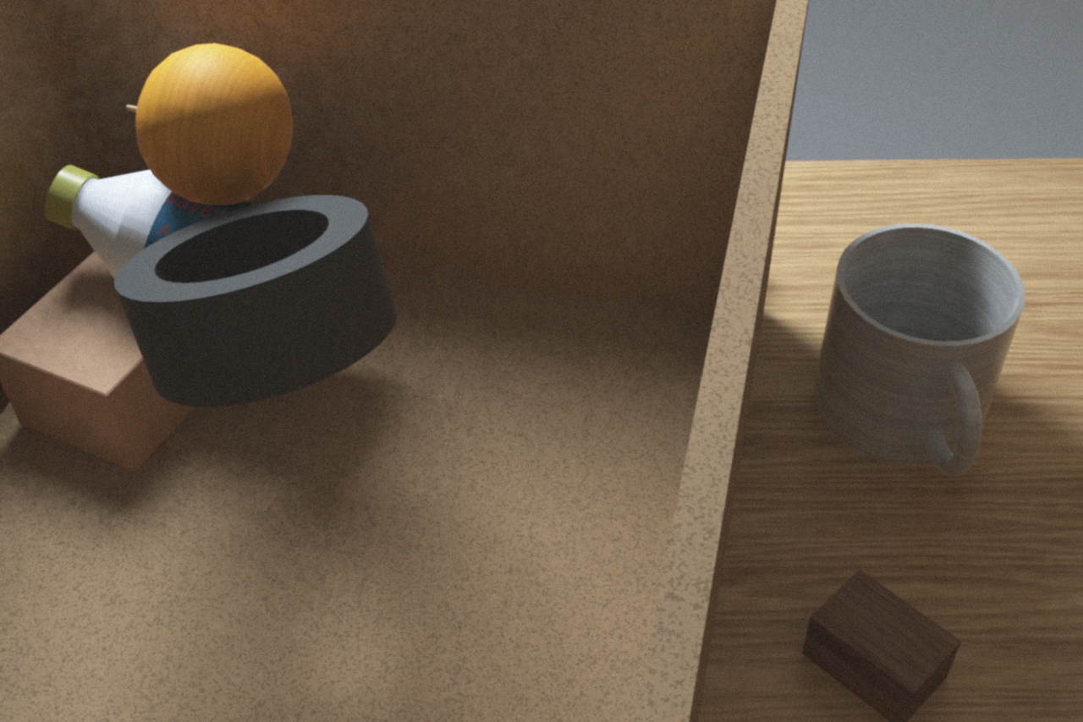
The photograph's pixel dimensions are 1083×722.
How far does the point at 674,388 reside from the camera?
26.89 inches

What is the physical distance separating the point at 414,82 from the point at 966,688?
1.293ft

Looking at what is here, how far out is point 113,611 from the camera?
0.589 meters

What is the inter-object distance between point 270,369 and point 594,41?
0.232m

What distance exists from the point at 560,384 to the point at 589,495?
78mm

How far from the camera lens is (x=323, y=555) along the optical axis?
610 millimetres

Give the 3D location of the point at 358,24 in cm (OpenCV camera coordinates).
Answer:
(-9.2, -16.9, 63.9)

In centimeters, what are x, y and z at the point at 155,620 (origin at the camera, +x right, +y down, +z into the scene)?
(-17.7, 11.9, 58.6)

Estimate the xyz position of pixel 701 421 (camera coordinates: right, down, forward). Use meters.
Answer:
(0.047, 0.018, 0.375)

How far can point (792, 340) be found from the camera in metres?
0.712

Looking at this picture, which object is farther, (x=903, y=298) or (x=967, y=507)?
(x=903, y=298)

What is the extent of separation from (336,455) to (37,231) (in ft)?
0.677

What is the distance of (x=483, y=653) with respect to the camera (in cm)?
57.0

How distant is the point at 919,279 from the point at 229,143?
357 mm

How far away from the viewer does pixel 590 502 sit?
2.065 ft

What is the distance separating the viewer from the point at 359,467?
648 millimetres

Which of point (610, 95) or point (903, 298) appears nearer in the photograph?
point (610, 95)

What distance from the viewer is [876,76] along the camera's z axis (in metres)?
2.394

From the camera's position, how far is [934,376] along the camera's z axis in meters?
0.602

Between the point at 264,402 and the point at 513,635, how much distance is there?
7.85 inches

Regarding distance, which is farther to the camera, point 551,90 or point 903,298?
point 903,298
